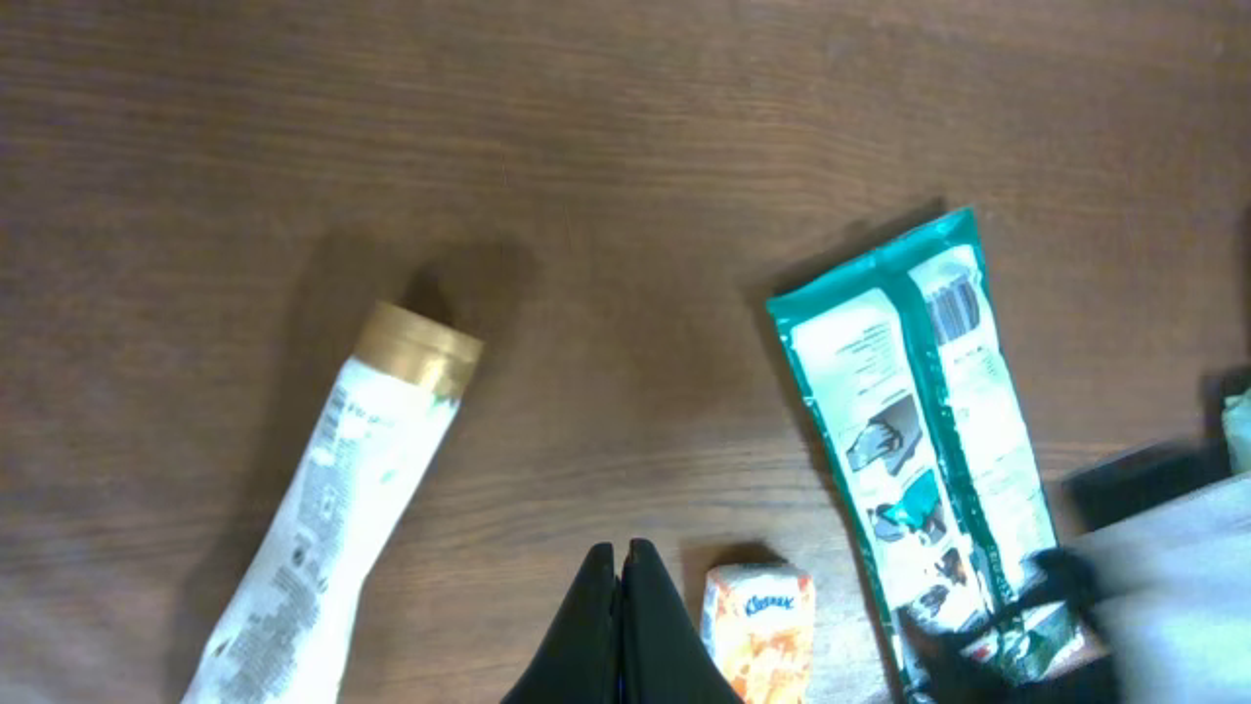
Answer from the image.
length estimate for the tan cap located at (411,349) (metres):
0.05
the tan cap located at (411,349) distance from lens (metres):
0.24
